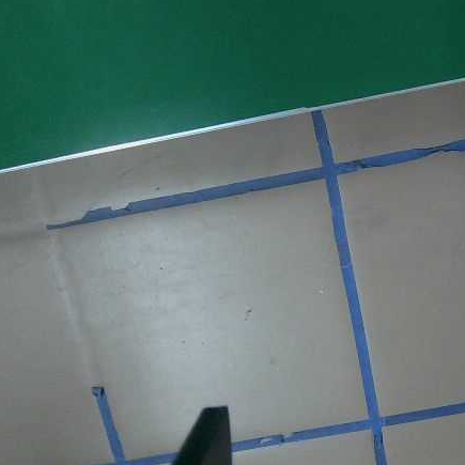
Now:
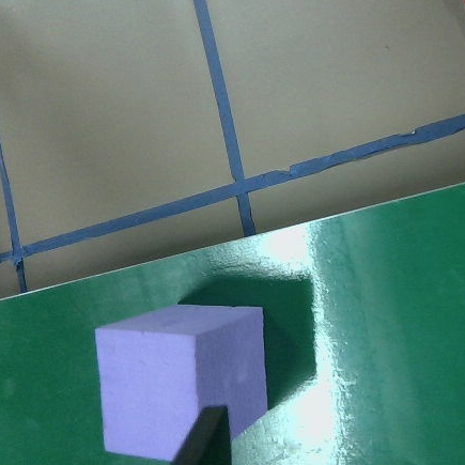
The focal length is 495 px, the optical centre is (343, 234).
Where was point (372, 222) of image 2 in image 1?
out of view
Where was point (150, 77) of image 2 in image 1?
out of view
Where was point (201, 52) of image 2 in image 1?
out of view
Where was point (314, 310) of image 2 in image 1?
out of view
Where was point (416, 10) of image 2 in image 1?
out of view
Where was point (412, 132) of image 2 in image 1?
out of view
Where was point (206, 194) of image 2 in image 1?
out of view
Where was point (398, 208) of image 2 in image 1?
out of view
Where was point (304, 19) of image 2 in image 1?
out of view
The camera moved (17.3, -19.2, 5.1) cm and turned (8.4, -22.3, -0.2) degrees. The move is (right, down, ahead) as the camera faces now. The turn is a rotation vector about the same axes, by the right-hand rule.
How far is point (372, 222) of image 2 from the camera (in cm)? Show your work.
Same point in image 1: out of view, so can't triangulate
Estimated depth: about 24.6 cm
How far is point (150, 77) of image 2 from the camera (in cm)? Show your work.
Same point in image 1: out of view, so can't triangulate
Estimated depth: about 38.8 cm
